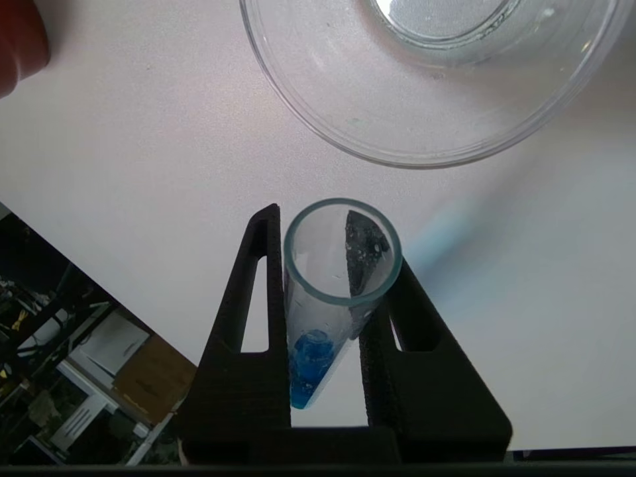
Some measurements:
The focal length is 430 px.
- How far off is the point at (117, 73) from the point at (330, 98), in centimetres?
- 14.6 centimetres.
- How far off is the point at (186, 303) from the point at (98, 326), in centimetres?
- 270.0 centimetres.
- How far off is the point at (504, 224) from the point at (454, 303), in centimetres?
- 5.5 centimetres.
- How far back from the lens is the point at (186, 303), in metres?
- 0.364 metres.
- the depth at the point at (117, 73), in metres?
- 0.221 metres.
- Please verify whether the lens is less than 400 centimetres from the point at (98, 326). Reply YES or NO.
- YES.
